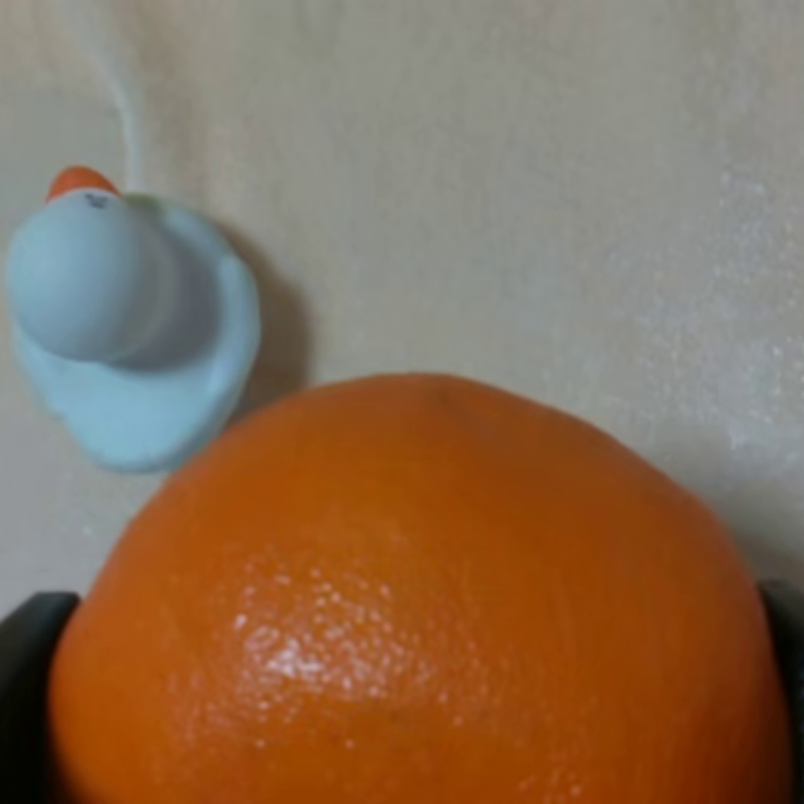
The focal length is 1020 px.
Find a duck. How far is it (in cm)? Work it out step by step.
Pixel: (133, 300)
Edges: (6, 268), (244, 387)
Apparent span = √((244 - 6)² + (387 - 268)²) = 266 px
Actual span ≈ 4.5 cm
Depth = focal length × actual span / apparent span = 1020 × 4.5 / 266 = 17.3 cm
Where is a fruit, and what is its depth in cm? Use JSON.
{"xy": [416, 590], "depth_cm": 7.9}
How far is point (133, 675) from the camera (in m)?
0.083
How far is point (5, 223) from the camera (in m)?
0.209
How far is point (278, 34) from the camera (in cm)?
19.7
